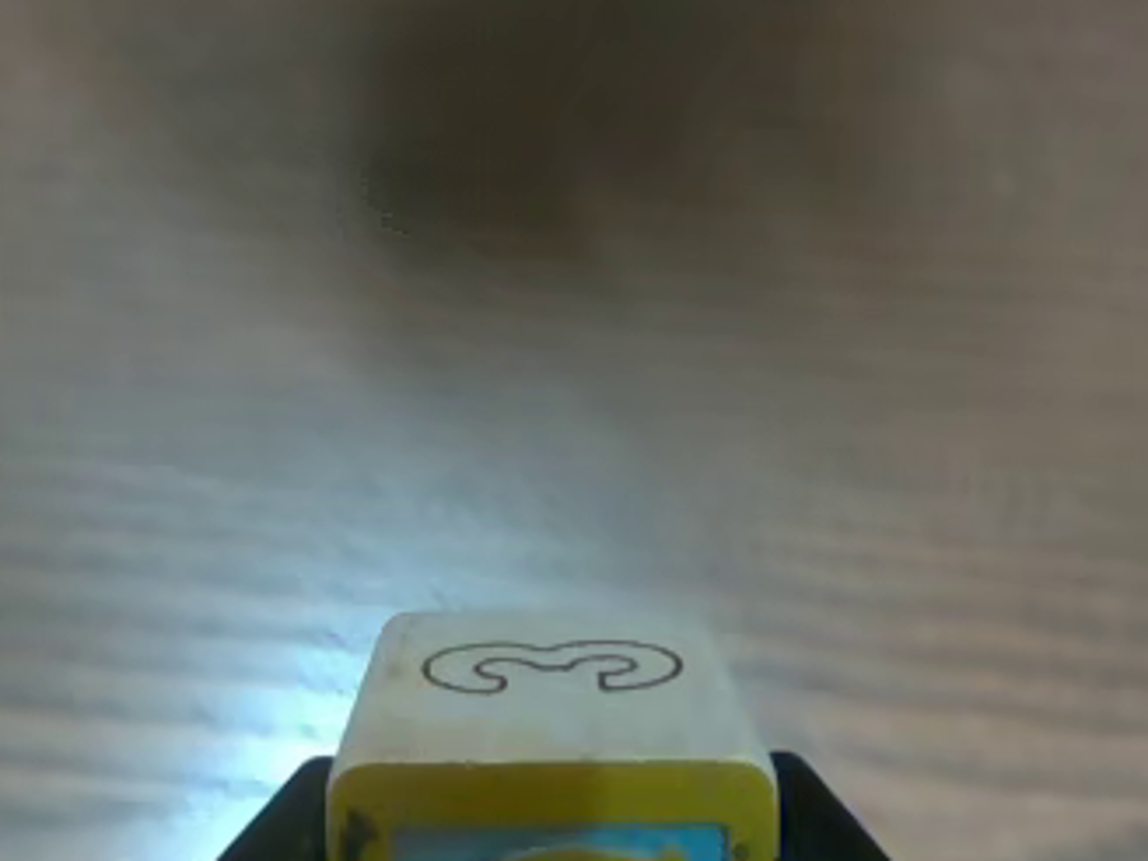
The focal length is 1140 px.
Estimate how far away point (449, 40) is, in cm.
17.7
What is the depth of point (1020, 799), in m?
0.203
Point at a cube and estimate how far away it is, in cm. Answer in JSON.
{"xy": [558, 785], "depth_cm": 7.6}
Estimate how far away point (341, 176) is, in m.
0.178
